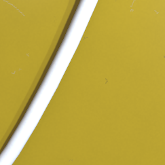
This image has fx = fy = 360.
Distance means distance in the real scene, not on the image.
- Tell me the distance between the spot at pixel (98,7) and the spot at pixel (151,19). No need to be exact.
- Around 2 centimeters
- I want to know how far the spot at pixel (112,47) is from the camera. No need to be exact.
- Around 13 centimeters
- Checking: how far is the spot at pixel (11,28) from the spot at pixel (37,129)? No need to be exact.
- Around 4 centimeters
